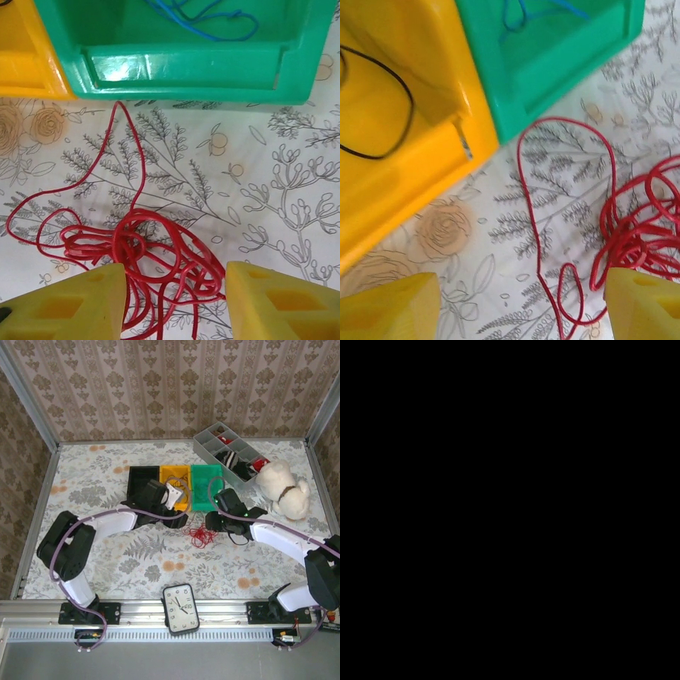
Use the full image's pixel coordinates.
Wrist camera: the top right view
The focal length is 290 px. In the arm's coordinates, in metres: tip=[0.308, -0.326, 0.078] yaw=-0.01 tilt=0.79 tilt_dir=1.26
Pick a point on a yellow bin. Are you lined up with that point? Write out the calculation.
Yellow bin: at (425, 186)
Going straight down, the gripper lands at: (489, 278)
Offset right in the image ~ -0.033 m
Offset up in the image ~ 0.037 m
Image right, in the arm's axes = (cos(yaw), sin(yaw)) = (cos(-0.01), sin(-0.01)) = (1.000, -0.010)
Image up, in the arm's axes = (-sin(yaw), cos(yaw)) = (0.010, 1.000)
Move = offset right * image right + offset up * image up = -0.033 * (1.000, -0.010) + 0.037 * (0.010, 1.000) = (-0.033, 0.037) m
Target = tip + move = (0.308, -0.326) + (-0.033, 0.037) = (0.275, -0.289) m
Distance to move = sqrt((-0.033)**2 + 0.037**2) = 0.050 m
Lined up (within 0.02 m)? 0.050 >= 0.02, so no
